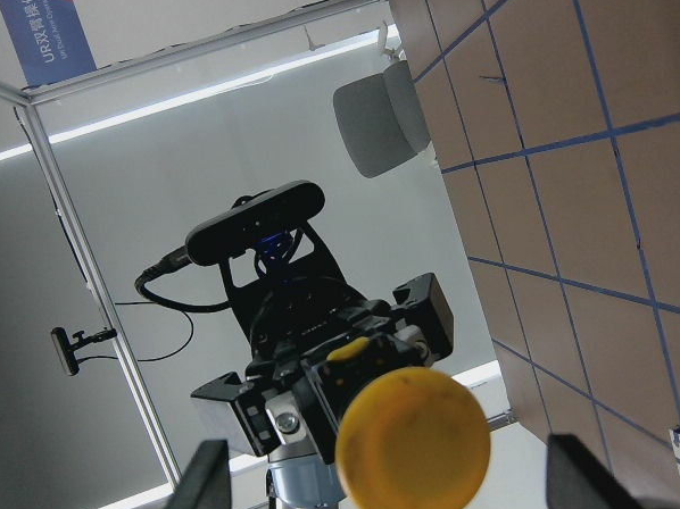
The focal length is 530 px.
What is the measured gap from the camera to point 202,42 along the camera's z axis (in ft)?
4.489

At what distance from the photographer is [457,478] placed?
0.131 m

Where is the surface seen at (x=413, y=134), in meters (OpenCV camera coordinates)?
(0.284, -0.465, 2.052)

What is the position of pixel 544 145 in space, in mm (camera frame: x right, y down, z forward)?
(329, -175, 850)

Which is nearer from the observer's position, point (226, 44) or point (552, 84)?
point (552, 84)

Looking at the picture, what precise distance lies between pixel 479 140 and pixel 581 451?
1023mm

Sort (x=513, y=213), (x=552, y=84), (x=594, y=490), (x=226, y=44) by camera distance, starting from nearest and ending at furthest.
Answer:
(x=594, y=490) < (x=552, y=84) < (x=513, y=213) < (x=226, y=44)

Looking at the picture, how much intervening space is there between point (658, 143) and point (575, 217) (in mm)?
235

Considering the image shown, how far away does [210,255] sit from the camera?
300 mm

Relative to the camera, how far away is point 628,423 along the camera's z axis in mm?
886

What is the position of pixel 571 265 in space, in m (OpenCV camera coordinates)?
(0.394, 0.018, 0.896)

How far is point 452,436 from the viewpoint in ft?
0.430

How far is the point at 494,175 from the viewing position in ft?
3.531

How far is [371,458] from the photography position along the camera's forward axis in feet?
0.421

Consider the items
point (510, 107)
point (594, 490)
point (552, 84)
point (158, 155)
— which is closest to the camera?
point (594, 490)

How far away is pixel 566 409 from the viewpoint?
3.658ft

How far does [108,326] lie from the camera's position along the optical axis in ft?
4.270

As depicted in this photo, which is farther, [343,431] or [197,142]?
[197,142]

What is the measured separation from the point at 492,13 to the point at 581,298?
49.9 cm

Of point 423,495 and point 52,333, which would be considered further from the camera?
point 52,333

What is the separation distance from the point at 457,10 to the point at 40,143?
3.273 feet

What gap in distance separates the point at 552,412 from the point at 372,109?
134.3 cm

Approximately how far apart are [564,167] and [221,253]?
2.213 ft
